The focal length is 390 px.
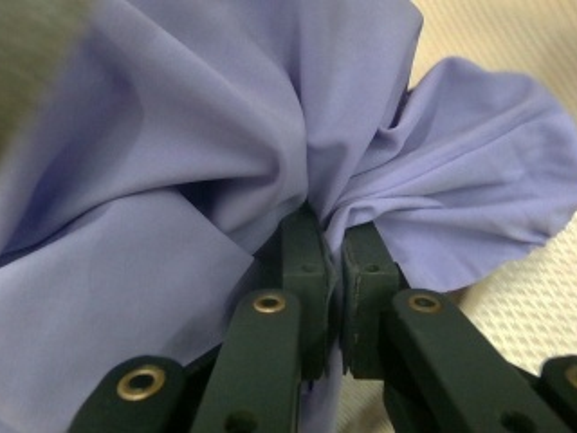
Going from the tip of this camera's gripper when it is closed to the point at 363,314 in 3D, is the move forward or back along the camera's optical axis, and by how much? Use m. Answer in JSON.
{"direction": "back", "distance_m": 0.035}

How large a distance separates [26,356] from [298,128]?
7.4 cm

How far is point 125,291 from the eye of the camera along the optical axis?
82mm

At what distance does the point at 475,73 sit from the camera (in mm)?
99

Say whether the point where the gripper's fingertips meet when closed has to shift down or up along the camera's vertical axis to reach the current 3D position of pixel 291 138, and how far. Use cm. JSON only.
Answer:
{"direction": "up", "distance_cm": 2.5}

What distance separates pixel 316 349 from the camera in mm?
80

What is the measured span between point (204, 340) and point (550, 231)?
0.098 meters

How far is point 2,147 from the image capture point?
8.1 centimetres

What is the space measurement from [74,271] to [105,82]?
4.0 cm

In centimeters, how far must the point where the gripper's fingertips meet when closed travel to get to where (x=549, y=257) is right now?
8.2

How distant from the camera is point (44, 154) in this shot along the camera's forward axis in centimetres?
8.2

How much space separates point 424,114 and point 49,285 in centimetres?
9.4

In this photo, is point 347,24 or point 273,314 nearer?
point 273,314

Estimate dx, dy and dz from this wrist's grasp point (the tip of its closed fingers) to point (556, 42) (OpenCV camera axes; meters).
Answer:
(0.112, -0.087, 0.063)

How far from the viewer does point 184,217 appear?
87 mm

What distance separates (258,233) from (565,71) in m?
0.163

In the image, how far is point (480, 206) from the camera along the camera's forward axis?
0.102 metres

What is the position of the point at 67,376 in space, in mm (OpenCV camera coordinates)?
(-45, 33, 79)

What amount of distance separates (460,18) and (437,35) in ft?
0.049

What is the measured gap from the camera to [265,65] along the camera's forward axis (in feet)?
0.291

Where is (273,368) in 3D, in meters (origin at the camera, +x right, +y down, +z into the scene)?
(-0.002, 0.022, 0.056)

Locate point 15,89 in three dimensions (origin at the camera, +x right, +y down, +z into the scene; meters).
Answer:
(-0.056, -0.026, 0.080)

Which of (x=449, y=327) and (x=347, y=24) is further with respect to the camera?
(x=347, y=24)

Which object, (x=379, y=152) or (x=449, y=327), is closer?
(x=449, y=327)

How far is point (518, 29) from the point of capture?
7.22 inches
